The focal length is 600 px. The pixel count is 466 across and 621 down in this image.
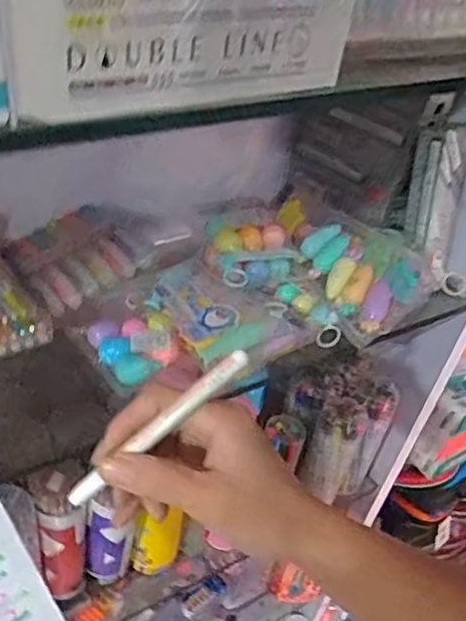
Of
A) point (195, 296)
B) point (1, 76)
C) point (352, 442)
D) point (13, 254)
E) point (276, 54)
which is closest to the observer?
point (1, 76)

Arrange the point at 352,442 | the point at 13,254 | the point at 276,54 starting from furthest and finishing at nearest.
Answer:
the point at 352,442
the point at 13,254
the point at 276,54

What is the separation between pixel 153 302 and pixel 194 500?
29.1 cm

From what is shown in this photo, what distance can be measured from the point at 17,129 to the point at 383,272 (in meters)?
0.408

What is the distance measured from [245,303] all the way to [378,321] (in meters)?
0.129

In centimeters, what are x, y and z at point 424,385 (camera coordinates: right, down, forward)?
(24.8, 10.5, 81.9)

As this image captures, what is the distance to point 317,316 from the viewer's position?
24.33 inches

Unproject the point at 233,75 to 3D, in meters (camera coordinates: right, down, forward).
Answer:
(-0.002, -0.129, 0.376)

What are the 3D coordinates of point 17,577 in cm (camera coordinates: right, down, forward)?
(-10.9, 13.5, 27.7)

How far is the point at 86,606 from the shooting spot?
2.234 feet

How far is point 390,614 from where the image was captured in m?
0.324

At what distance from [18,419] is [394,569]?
419mm

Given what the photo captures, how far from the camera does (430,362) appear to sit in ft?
2.634

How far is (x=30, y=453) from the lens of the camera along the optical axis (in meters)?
0.592

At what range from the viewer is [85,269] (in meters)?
0.585

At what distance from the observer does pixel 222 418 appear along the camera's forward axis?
293mm

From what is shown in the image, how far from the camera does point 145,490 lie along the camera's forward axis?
0.899 feet

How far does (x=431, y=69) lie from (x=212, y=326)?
11.10 inches

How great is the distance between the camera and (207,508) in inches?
10.78

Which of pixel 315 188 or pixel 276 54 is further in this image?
pixel 315 188

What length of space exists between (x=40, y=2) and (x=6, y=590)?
0.274 metres

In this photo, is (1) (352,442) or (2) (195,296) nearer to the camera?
(2) (195,296)

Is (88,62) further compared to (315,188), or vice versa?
(315,188)
